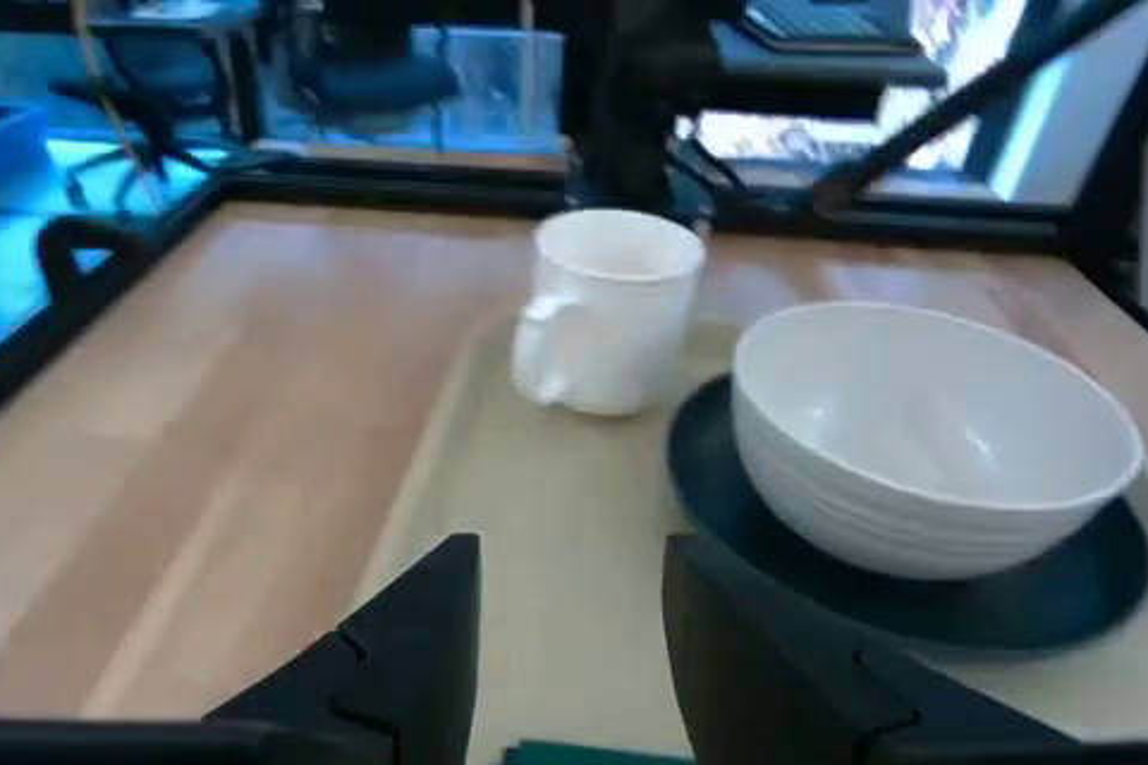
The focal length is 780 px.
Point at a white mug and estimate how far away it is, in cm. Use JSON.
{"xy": [608, 304], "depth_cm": 38.0}
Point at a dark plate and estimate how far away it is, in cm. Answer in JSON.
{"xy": [1043, 608], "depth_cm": 30.3}
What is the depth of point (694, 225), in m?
0.644
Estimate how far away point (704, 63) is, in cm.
57.2
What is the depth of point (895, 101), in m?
0.907
